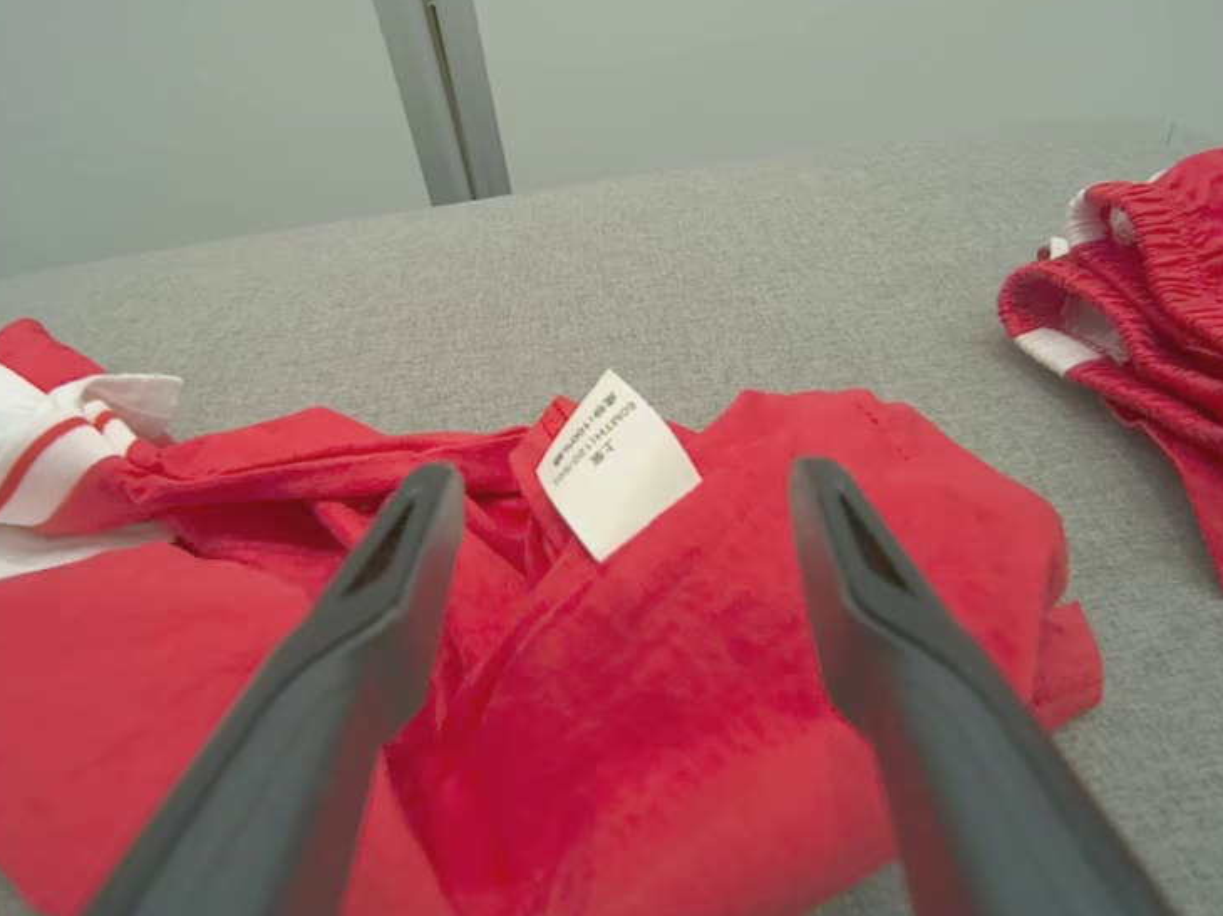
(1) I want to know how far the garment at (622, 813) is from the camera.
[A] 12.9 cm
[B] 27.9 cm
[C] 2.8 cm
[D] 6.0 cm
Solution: [A] 12.9 cm
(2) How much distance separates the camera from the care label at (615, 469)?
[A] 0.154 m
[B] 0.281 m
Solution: [A] 0.154 m
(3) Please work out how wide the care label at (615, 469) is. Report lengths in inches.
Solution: 1.0 in
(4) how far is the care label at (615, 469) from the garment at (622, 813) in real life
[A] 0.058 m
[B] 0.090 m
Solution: [A] 0.058 m
